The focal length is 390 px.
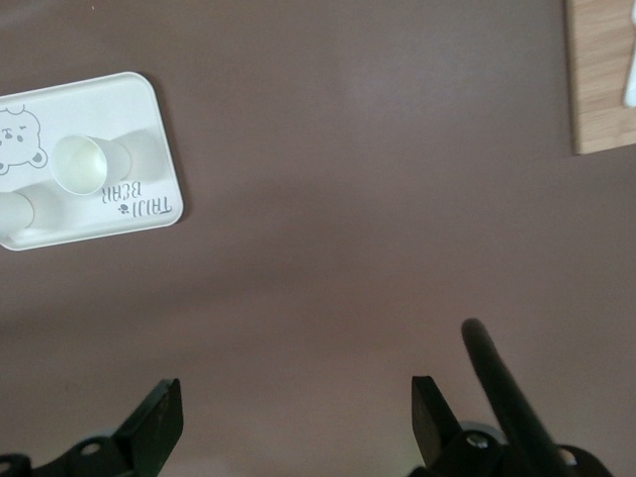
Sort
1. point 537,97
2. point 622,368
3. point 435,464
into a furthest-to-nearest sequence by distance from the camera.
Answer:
point 622,368
point 537,97
point 435,464

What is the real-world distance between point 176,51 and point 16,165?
305 mm

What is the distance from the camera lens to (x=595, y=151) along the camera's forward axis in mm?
531

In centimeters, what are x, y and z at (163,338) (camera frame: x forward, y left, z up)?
(65.2, 25.8, -16.6)

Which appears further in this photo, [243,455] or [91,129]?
[243,455]

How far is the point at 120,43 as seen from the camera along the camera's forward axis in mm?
539

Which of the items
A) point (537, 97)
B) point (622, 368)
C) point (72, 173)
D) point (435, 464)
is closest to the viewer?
point (435, 464)

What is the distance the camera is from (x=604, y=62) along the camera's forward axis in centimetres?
50.0

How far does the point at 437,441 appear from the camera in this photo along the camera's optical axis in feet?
0.374

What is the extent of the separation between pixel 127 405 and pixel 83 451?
27.28 inches

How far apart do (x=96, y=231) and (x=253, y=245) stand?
247 mm

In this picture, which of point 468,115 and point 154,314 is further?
point 154,314

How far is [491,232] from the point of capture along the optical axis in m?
0.577

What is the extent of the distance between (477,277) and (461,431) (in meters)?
0.523

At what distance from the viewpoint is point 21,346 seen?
26.44 inches

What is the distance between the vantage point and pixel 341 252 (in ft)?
1.961

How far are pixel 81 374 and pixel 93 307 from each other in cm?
13.4

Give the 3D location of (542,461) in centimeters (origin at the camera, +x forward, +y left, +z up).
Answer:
(9.2, -5.4, -5.4)

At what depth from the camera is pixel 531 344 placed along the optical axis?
0.619m

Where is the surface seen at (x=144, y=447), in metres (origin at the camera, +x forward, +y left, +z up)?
(0.118, 0.053, -0.064)

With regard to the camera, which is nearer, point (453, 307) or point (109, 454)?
point (109, 454)

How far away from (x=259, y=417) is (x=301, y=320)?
0.204 m

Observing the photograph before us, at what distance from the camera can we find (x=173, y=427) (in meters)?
0.141
